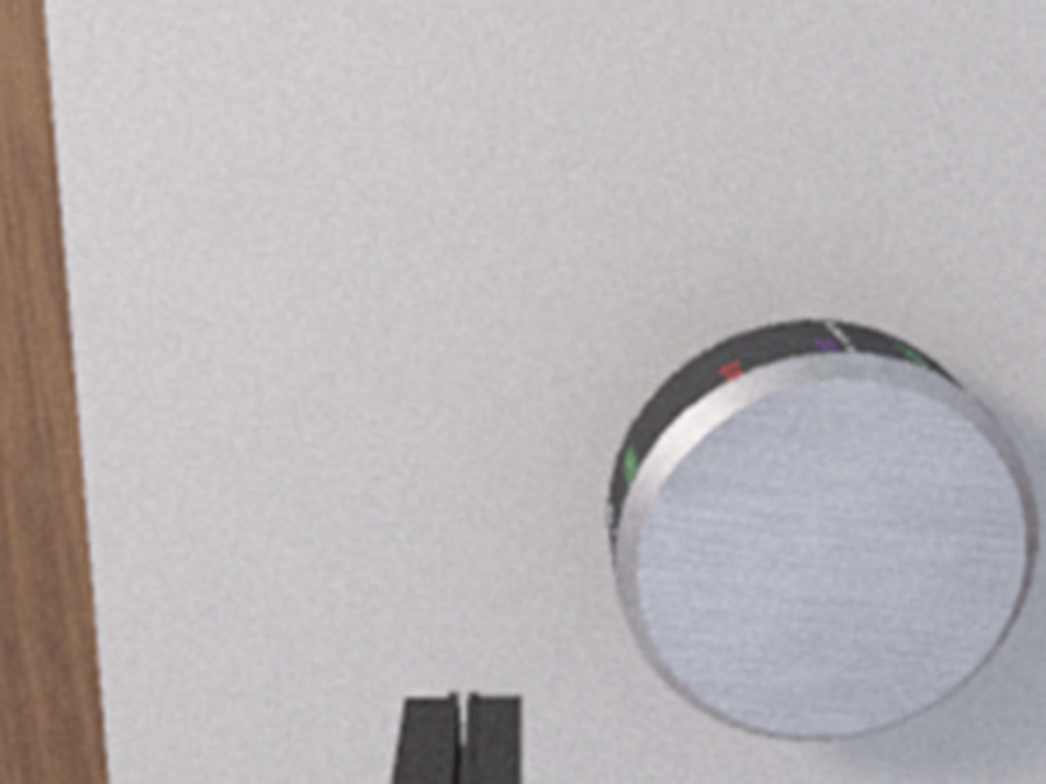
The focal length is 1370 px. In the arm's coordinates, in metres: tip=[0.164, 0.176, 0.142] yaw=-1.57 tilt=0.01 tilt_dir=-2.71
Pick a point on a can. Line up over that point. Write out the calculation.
Can: pixel (820, 530)
Spot straight below the gripper: (487, 412)
Offset right in the image ≈ 0.066 m
Offset up in the image ≈ -0.013 m
Image right, in the arm's axes = (cos(yaw), sin(yaw)) = (cos(-1.57), sin(-1.57)) = (0.001, -1.000)
Image up, in the arm's axes = (-sin(yaw), cos(yaw)) = (1.000, 0.001)
Move = offset right × image right + offset up × image up = 0.066 × (0.001, -1.000) + (-0.013) × (1.000, 0.001) = (-0.013, -0.066) m
Target = tip + move = (0.164, 0.176) + (-0.013, -0.066) = (0.151, 0.110) m
Distance to move = √((-0.013)² + (-0.066)²) = 0.067 m
Lined up to begin with (within 0.02 m)? 0.067 ≥ 0.02, so no
